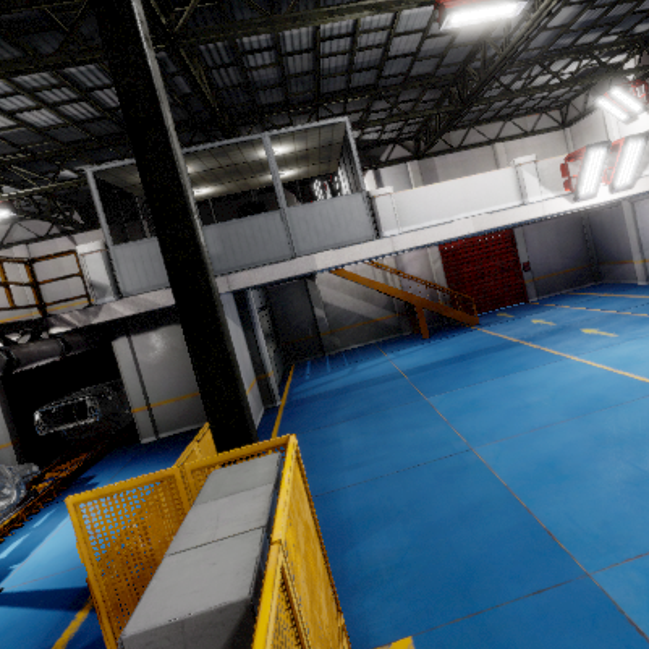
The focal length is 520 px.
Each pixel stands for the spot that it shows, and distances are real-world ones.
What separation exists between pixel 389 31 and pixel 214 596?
43.8ft

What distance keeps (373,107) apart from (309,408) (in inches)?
434

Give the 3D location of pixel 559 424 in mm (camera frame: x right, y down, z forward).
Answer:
(4277, 1820, 8947)

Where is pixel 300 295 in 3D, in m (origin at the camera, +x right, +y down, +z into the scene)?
(-0.98, -1.40, 24.72)

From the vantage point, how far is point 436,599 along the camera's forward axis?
18.0 ft

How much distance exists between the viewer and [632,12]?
13.9m

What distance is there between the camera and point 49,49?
427 inches

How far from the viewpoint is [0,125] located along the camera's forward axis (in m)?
14.1

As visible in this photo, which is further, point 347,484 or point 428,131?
point 428,131

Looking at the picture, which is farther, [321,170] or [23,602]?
[321,170]

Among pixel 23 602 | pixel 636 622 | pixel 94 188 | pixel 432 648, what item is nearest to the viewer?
pixel 636 622

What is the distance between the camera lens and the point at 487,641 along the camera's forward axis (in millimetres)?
4685

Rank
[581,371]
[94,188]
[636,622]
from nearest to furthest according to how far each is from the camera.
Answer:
[636,622]
[581,371]
[94,188]

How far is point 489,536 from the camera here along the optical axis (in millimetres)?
6280

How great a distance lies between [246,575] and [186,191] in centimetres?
459

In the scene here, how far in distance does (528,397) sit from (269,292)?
51.6ft

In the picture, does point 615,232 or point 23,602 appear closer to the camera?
point 23,602

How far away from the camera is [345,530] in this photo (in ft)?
24.9

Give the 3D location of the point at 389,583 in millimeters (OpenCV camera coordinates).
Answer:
(782, 2969, 6027)

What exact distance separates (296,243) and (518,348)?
7862 mm

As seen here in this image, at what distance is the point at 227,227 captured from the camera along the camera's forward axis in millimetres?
12475

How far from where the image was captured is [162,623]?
2581 millimetres

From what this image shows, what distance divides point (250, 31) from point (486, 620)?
9.37 meters
